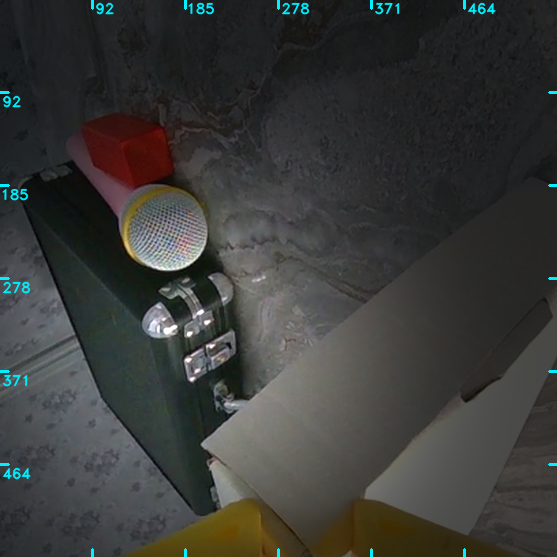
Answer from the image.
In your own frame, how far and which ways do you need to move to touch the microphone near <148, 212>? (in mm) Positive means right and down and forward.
(-92, -1, 241)

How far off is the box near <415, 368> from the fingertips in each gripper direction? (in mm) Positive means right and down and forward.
(21, -18, 25)

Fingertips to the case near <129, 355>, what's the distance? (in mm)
332

